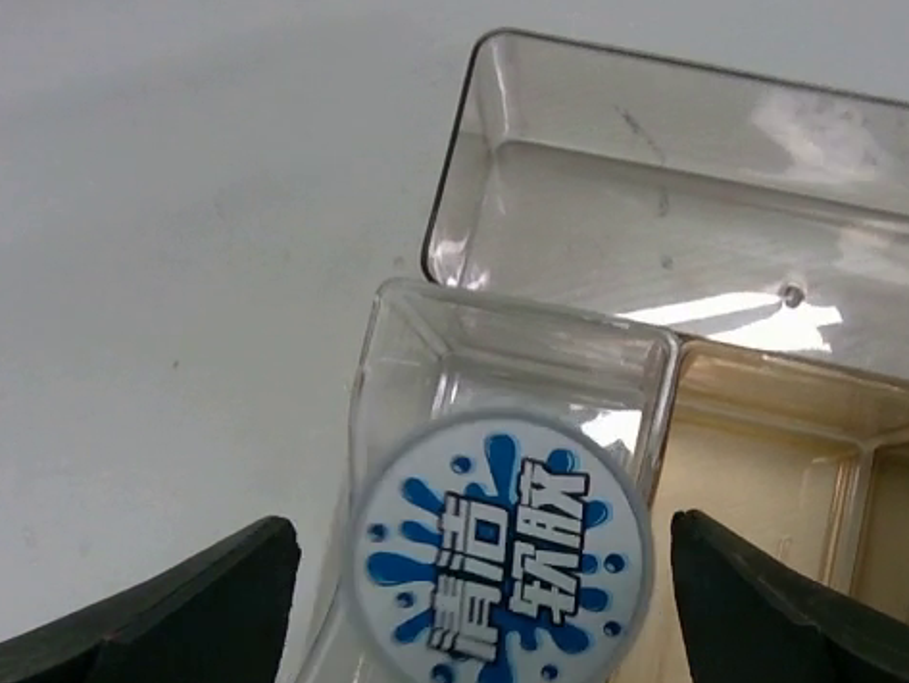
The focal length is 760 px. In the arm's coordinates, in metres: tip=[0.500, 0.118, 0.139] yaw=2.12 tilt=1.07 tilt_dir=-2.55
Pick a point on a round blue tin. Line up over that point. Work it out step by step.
Round blue tin: at (502, 564)
Going straight down, the gripper lands at: (495, 538)
Gap right in the picture ~ 0.002 m
Gap up in the picture ~ -0.006 m
Picture right, in the arm's axes = (cos(yaw), sin(yaw)) = (cos(2.12), sin(2.12)) = (-0.522, 0.853)
Picture up, in the arm's axes = (-sin(yaw), cos(yaw)) = (-0.853, -0.522)
Move = gap right * picture right + gap up * picture up = 0.002 * (-0.522, 0.853) + (-0.006) * (-0.853, -0.522) = (0.004, 0.005) m
Target = tip + move = (0.500, 0.118) + (0.004, 0.005) = (0.504, 0.123) m
Distance to move = sqrt(0.004**2 + 0.005**2) = 0.006 m
Lined up to begin with (within 0.02 m)? 0.006 < 0.02, so yes
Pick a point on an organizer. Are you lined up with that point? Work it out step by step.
Organizer: at (756, 179)
Going straight down, the gripper lands at: (495, 538)
Gap right in the picture ~ 0.085 m
Gap up in the picture ~ 0.126 m
Picture right, in the arm's axes = (cos(yaw), sin(yaw)) = (cos(2.12), sin(2.12)) = (-0.522, 0.853)
Picture up, in the arm's axes = (-sin(yaw), cos(yaw)) = (-0.853, -0.522)
Move = gap right * picture right + gap up * picture up = 0.085 * (-0.522, 0.853) + 0.126 * (-0.853, -0.522) = (-0.152, 0.007) m
Target = tip + move = (0.500, 0.118) + (-0.152, 0.007) = (0.348, 0.125) m
Distance to move = sqrt((-0.152)**2 + 0.007**2) = 0.152 m
Lined up (within 0.02 m)? 0.152 >= 0.02, so no
